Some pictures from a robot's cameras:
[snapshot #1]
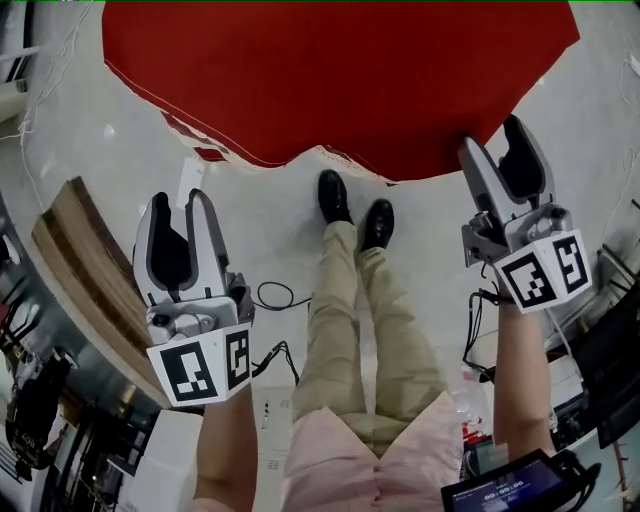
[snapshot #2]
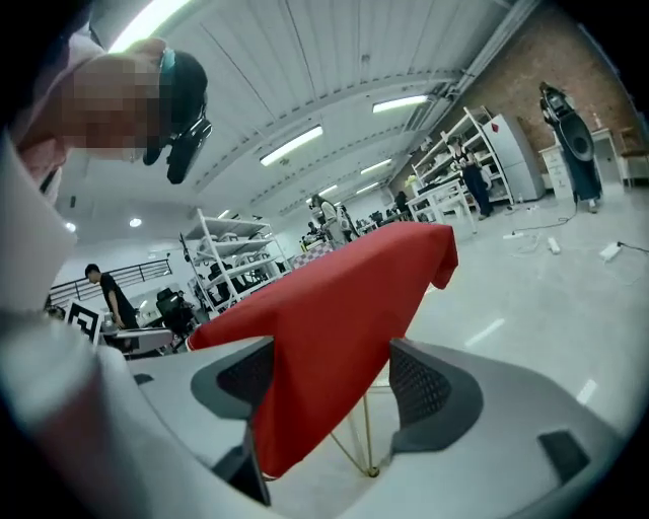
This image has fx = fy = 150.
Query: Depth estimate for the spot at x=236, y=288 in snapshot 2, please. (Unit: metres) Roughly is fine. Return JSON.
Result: {"answer_m": 2.7}
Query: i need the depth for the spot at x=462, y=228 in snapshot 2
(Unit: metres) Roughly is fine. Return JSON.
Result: {"answer_m": 2.2}
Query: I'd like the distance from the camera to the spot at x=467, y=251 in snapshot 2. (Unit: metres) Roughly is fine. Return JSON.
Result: {"answer_m": 1.4}
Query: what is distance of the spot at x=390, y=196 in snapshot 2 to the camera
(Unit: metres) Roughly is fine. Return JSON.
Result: {"answer_m": 5.3}
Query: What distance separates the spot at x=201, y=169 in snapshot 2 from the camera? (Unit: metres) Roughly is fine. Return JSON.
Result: {"answer_m": 2.0}
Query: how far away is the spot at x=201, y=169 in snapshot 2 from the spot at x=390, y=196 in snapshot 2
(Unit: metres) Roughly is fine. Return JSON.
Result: {"answer_m": 5.7}
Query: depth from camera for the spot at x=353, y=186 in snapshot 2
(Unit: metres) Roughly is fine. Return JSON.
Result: {"answer_m": 5.2}
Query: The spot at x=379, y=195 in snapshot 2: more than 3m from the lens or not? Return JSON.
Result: {"answer": true}
